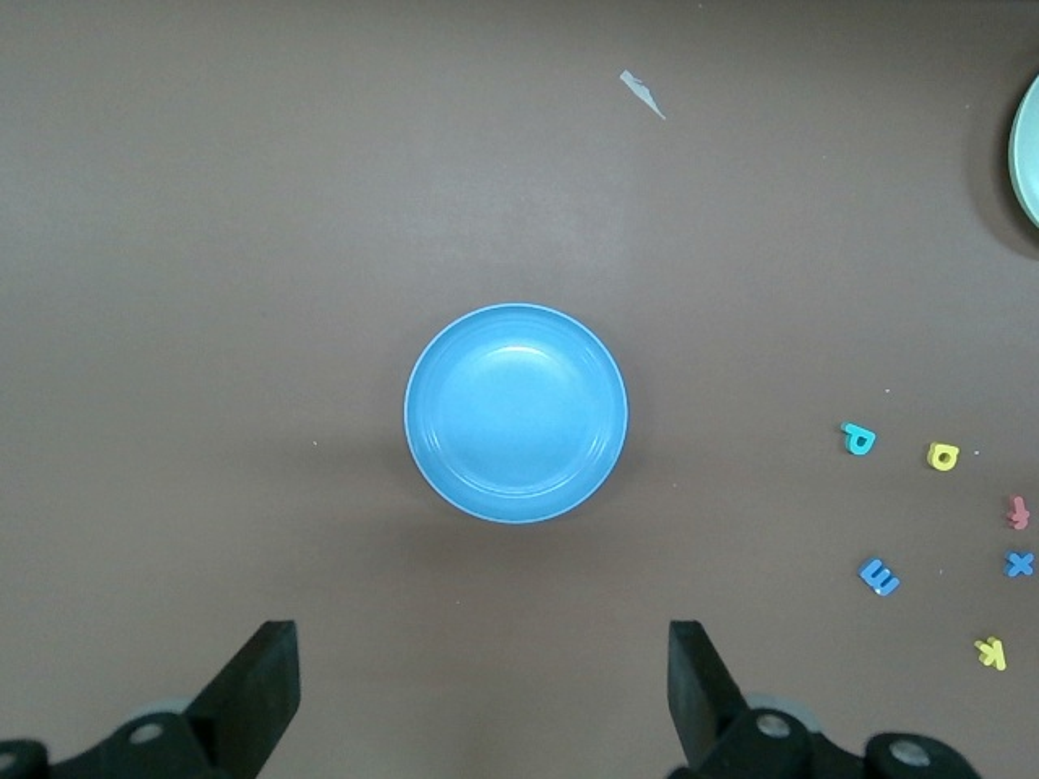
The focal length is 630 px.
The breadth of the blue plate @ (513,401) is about 7.7 in.
